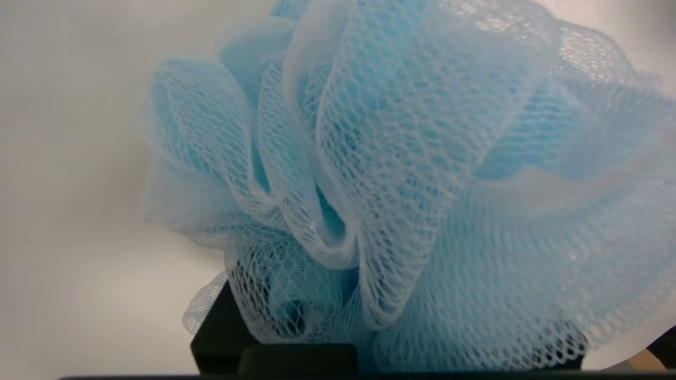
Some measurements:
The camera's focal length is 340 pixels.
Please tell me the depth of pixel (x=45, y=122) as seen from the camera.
15.0 centimetres
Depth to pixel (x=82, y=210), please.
17.3 centimetres
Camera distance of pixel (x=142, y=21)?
13.3 centimetres
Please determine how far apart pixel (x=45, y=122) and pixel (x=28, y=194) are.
4.3 centimetres
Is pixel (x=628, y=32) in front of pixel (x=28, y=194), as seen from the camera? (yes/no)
Yes
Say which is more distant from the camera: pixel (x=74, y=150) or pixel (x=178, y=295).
Pixel (x=178, y=295)
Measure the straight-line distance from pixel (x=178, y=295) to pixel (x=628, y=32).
26.2 centimetres
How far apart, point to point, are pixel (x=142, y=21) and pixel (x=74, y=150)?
7.0 centimetres
